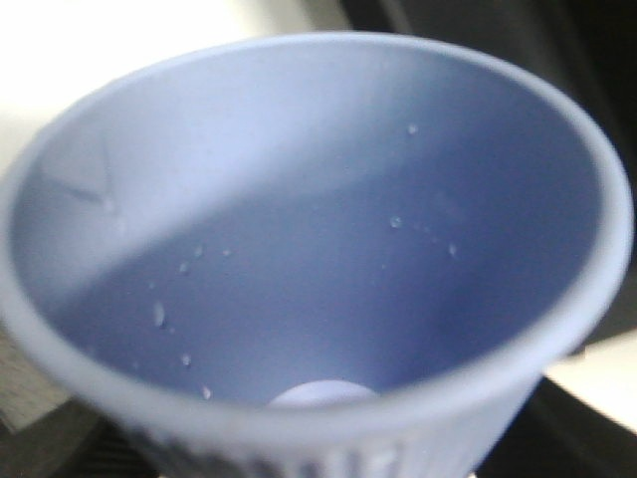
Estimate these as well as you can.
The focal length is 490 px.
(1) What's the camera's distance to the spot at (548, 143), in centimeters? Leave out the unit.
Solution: 8.6
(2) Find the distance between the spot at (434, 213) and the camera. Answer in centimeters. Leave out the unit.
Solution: 11.9
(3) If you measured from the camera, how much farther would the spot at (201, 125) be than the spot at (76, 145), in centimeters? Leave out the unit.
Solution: 2.0
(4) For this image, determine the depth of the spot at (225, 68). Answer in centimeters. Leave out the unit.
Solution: 10.7
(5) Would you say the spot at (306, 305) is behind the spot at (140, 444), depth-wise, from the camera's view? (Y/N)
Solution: Y.
